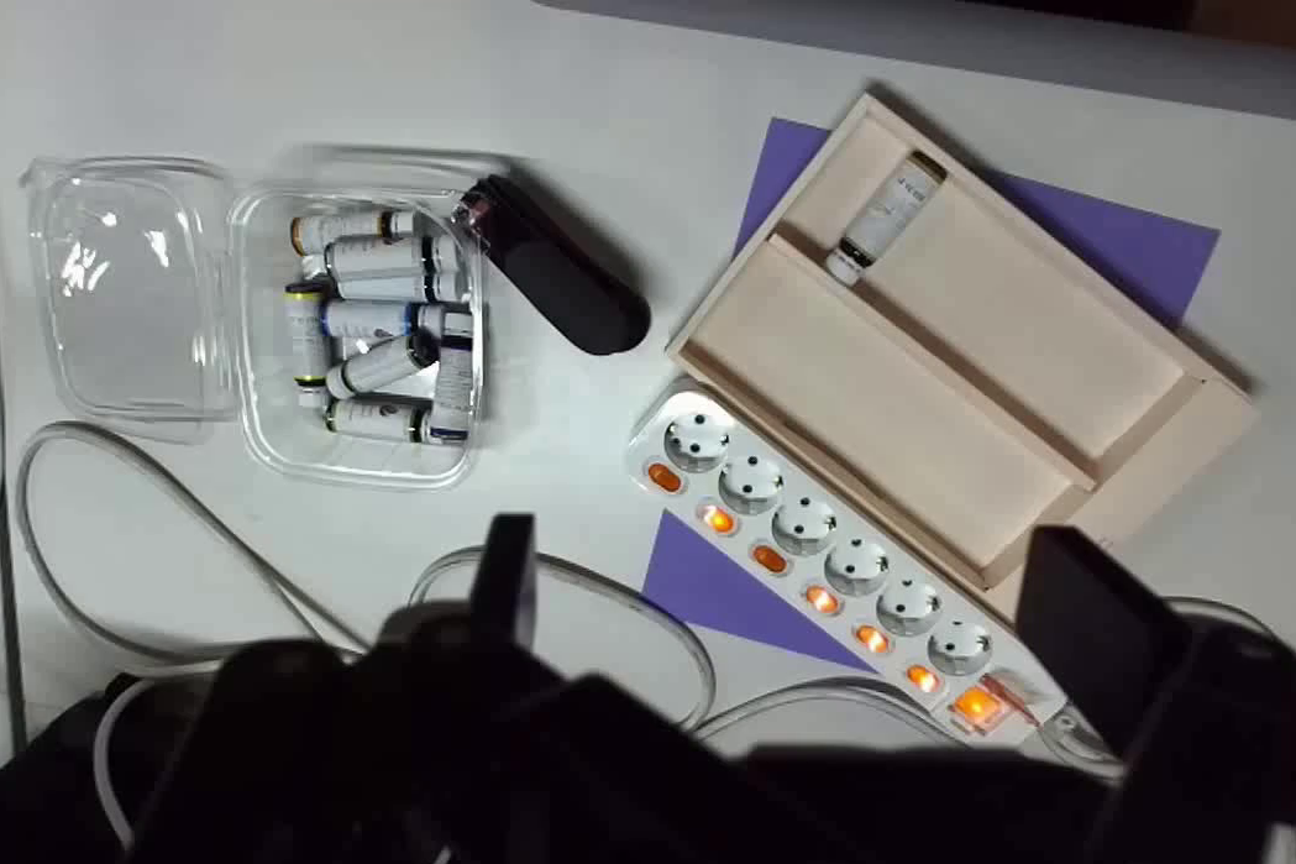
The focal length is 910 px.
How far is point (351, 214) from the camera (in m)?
0.553
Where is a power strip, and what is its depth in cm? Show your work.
Pixel: (820, 554)
Opposite edges: (646, 417), (1037, 726)
Apparent span = sqrt((1037 - 646)^2 + (726 - 417)^2) = 498 px
True span: about 31.0 cm
Depth = focal length * true span / apparent span = 910 * 31.0 / 498 = 56.6 cm
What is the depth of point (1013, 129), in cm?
49.6
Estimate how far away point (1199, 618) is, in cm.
57.8
